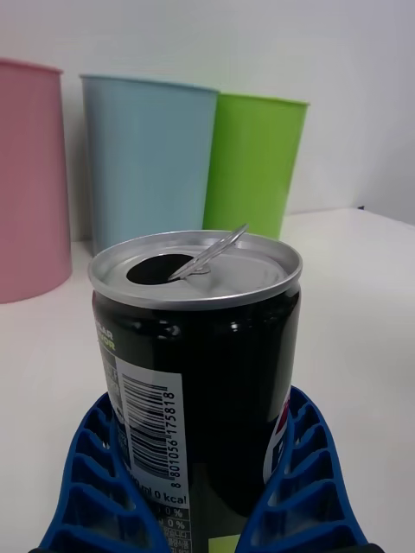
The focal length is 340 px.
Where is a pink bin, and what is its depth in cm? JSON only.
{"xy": [31, 178], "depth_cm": 32.2}
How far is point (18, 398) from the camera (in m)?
0.246
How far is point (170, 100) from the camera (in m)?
0.342
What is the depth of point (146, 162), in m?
0.368
